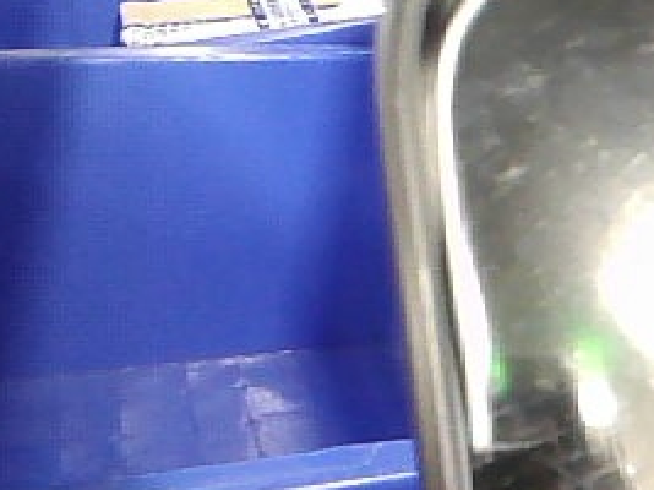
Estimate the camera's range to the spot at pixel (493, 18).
14.0 centimetres.
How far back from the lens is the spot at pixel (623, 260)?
14.4 centimetres.
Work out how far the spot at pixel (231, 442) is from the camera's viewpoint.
58.7 centimetres.
